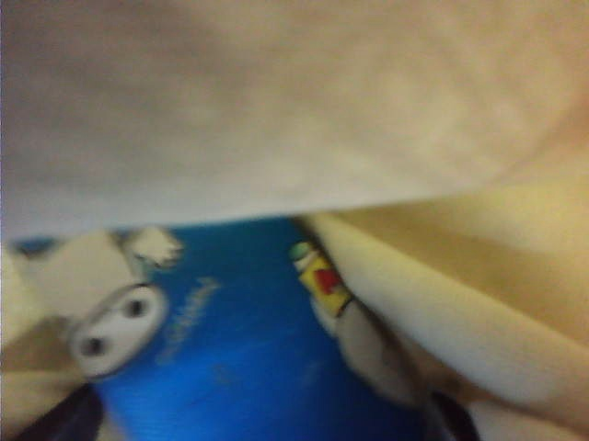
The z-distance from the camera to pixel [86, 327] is 0.090 m.
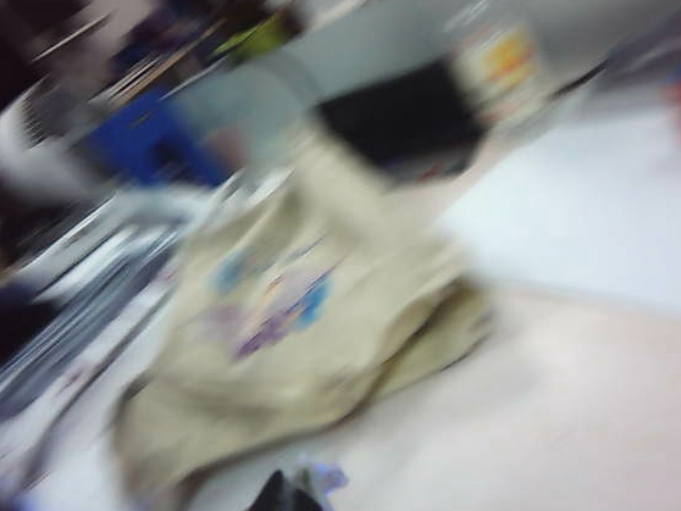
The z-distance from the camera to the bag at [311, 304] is 0.468 m.
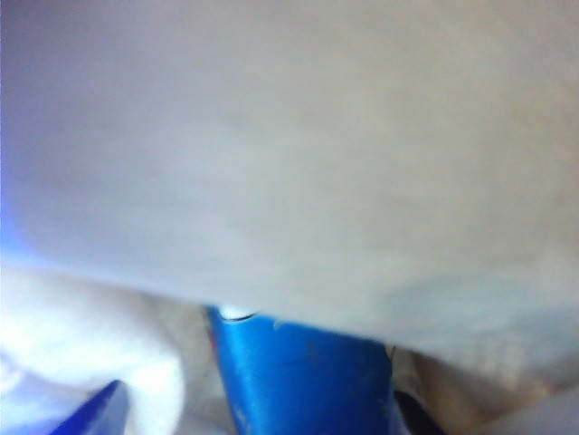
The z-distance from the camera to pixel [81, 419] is 0.083 m.
